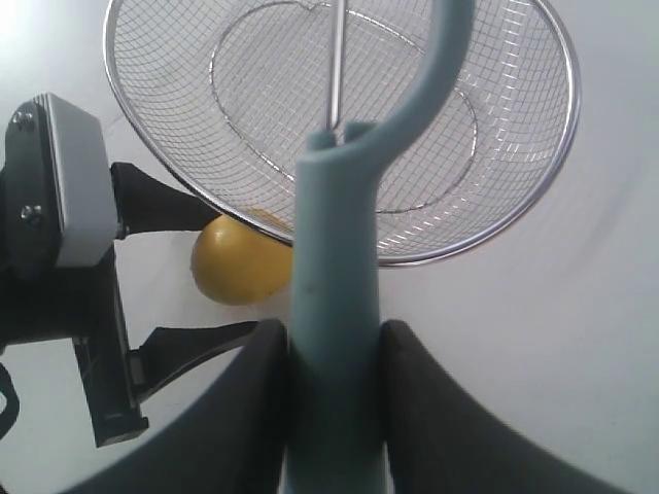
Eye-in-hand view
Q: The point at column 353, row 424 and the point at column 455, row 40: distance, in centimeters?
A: 8.5
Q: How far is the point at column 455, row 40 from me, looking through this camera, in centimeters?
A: 11.5
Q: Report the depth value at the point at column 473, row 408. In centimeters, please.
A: 8.0
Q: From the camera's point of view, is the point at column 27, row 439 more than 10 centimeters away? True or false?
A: true
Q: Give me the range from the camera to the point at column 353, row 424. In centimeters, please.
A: 10.1
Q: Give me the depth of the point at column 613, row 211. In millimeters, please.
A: 300
